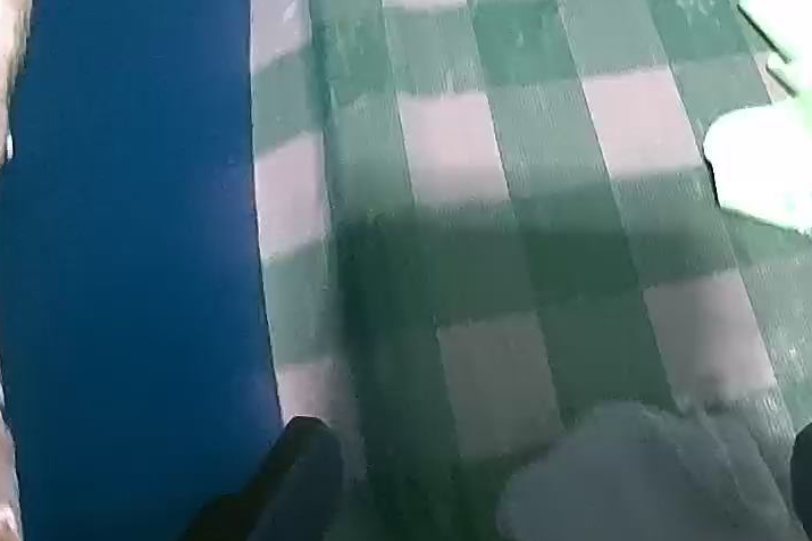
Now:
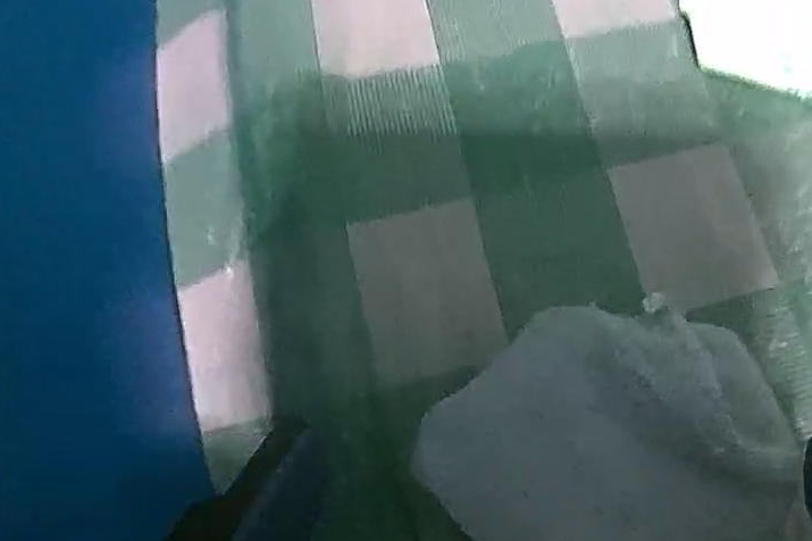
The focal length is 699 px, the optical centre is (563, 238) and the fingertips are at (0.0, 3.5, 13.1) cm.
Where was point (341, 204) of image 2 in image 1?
[430, 313]
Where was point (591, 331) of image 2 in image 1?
[636, 421]
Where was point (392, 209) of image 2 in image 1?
[472, 318]
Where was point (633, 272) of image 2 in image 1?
[662, 373]
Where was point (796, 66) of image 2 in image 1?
[797, 205]
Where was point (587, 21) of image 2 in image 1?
[629, 164]
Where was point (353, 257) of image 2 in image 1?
[441, 357]
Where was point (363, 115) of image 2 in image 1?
[448, 240]
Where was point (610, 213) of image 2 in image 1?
[645, 325]
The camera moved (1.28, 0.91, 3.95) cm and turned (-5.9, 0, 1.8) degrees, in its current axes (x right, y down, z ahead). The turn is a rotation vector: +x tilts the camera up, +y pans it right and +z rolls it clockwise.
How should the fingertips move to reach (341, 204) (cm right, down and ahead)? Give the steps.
In image 1: (430, 313)
Lens distortion: small
Corrected for the turn = (430, 313) rotated by (5.9, 0, -1.8) degrees = (432, 245)
Disparity in x = 432 - 341 = 91 px
Pixels from centre = 432 - 563 = -131 px
Depth = (focal length * move right - pixels from centre * move ahead) / disparity = (699 * 1.28 - (-131) * 3.95) / 91 = (894.72 - (-517.45)) / 91 = 1412.17 / 91 = 15.5 cm
Right of the camera ~ -5.1 cm
Down from the camera ~ -0.8 cm
From the fingertips = (right, down, depth) - fingertips = (-5.1, -0.8, 15.5) - (0.0, 3.5, 13.1) = (-5.1, -4.3, 2.4) cm
Would closing now pinch that exact spot? no
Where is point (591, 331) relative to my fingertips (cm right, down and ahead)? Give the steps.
In image 1: (636, 421)
Lens distortion: too large to triangulate
Estimated depth ~ 13.2 cm
Right of the camera = (x - centre x) * depth / focal length = (591 - 563) * 13.2 / 699 = 0.5 cm
Down from the camera = (y - centre y) * depth / focal length = (331 - 238) * 13.2 / 699 = 1.8 cm
From the fingertips = (right, down, depth) - fingertips = (0.5, 1.8, 13.2) - (0.0, 3.5, 13.1) = (0.5, -1.7, 0.1) cm
Would closing now pinch that exact spot? maybe
